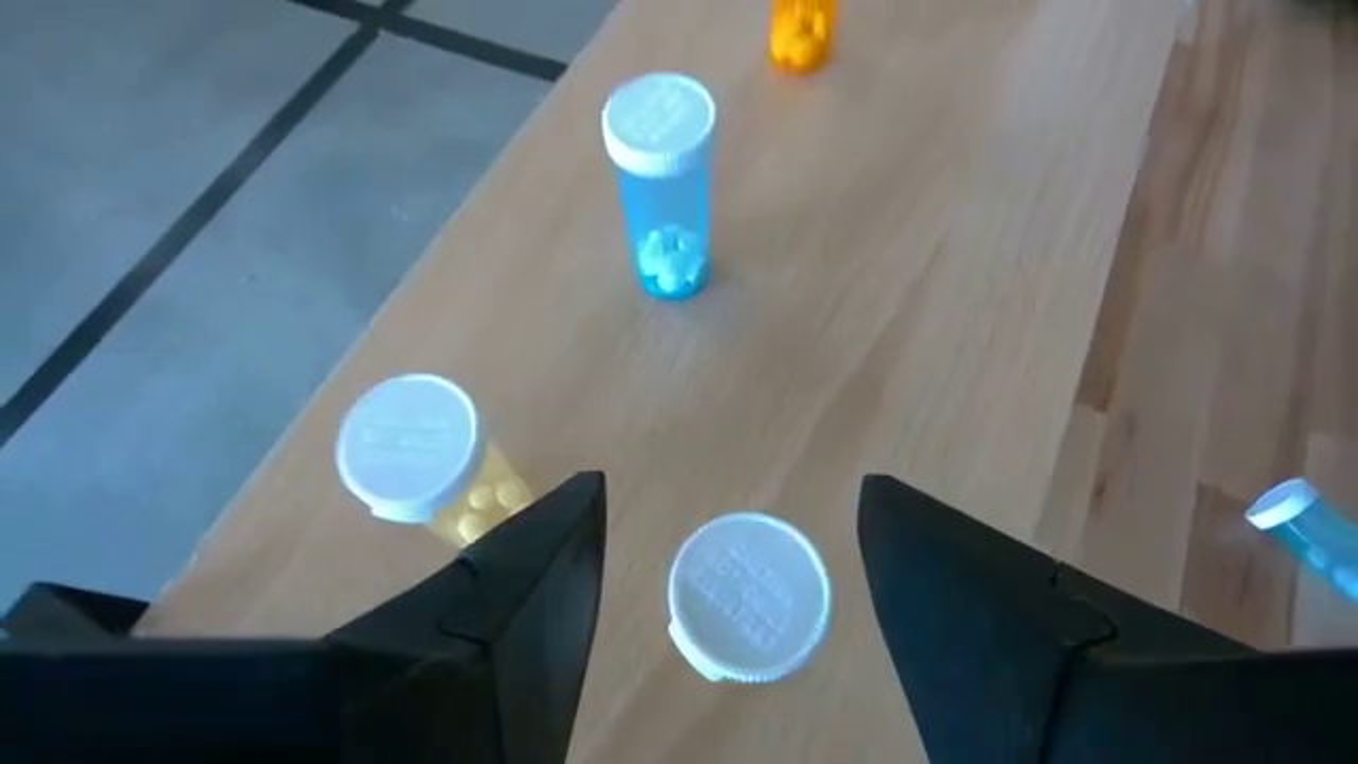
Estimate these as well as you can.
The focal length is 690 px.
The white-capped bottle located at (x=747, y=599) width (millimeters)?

27 millimeters.

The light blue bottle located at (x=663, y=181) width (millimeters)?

23 millimeters.

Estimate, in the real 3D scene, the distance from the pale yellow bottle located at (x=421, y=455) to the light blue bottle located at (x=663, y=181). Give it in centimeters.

8 centimeters.

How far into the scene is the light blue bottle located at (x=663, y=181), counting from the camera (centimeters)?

16 centimeters.

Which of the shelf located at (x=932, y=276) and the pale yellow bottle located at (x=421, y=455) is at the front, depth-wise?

The pale yellow bottle.

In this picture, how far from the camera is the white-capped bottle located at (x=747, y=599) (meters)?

0.11 meters.

